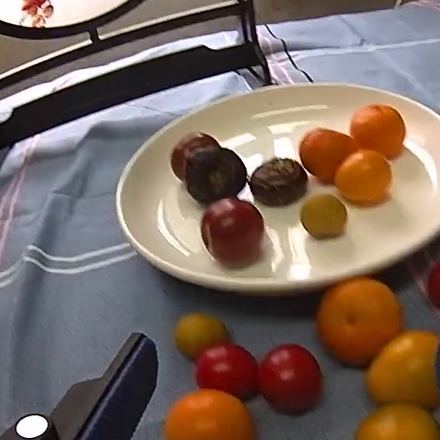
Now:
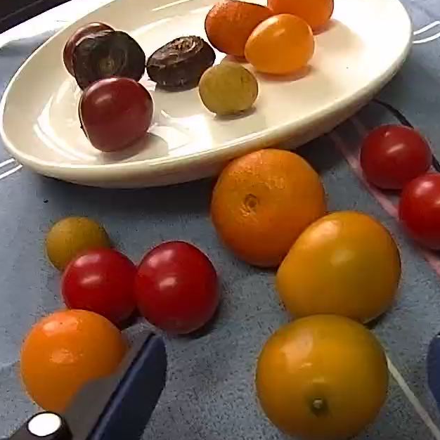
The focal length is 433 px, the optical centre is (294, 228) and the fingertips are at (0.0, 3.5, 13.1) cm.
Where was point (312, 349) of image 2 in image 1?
[396, 426]
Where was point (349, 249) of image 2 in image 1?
[420, 357]
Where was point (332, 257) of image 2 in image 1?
[408, 362]
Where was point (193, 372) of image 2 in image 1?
out of view
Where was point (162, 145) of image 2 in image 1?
[270, 259]
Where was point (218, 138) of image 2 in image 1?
[316, 259]
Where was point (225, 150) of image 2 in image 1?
[331, 278]
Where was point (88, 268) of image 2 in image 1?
[218, 359]
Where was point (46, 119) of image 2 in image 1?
[161, 220]
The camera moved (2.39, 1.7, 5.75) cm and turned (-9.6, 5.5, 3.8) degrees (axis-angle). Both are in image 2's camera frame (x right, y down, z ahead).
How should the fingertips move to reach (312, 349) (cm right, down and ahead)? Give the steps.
In image 1: (396, 426)
Lens distortion: too large to triangulate
Depth ~ 10.6 cm
Right of the camera = (x - centre x) * depth / focal length = (312 - 294) * 10.6 / 433 = 0.4 cm
Down from the camera = (y - centre y) * depth / focal length = (349 - 228) * 10.6 / 433 = 3.0 cm
From the fingertips = (right, down, depth) - fingertips = (0.4, 3.0, 10.6) - (0.0, 3.5, 13.1) = (0.4, -0.5, -2.5) cm
Would the fingertips close on that exact spot? maybe
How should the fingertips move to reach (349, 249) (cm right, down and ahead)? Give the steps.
In image 1: (420, 357)
Lens distortion: too large to triangulate
Depth ~ 13.2 cm
Right of the camera = (x - centre x) * depth / focal length = (349 - 294) * 13.2 / 433 = 1.7 cm
Down from the camera = (y - centre y) * depth / focal length = (249 - 228) * 13.2 / 433 = 0.6 cm
From the fingertips = (right, down, depth) - fingertips = (1.7, 0.6, 13.2) - (0.0, 3.5, 13.1) = (1.7, -2.9, 0.1) cm
Would the fingertips close on that exact spot? no
